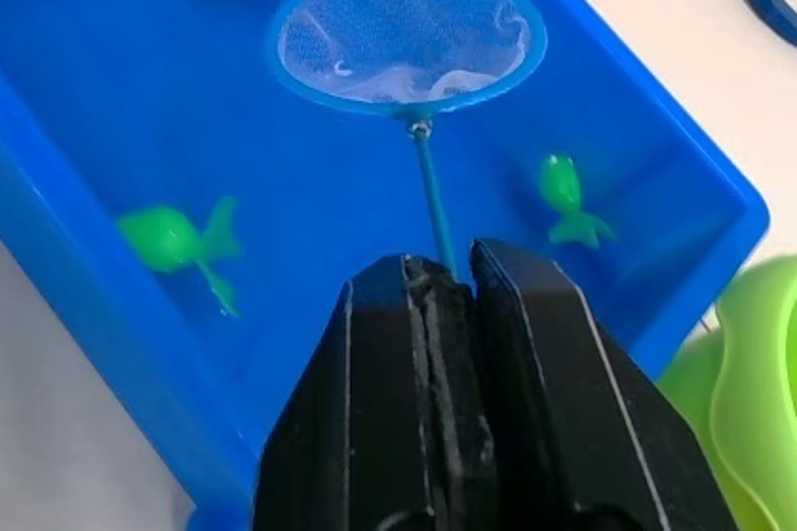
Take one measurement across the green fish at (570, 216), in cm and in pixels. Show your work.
Real size ≈ 3.7 cm
Opposite edges: (541, 164), (587, 247)
Apparent size = √((587 - 541)² + (247 - 164)²) = 95 px
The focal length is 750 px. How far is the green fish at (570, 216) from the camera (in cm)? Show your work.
Depth = focal length × real size / apparent size = 750 × 3.7 / 95 = 29.2 cm
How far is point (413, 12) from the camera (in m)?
0.214
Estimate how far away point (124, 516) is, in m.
0.203
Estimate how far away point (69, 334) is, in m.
0.217
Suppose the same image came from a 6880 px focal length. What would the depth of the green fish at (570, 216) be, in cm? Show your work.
Depth = focal length × real size / apparent size = 6880 × 3.7 / 95 = 268.0 cm
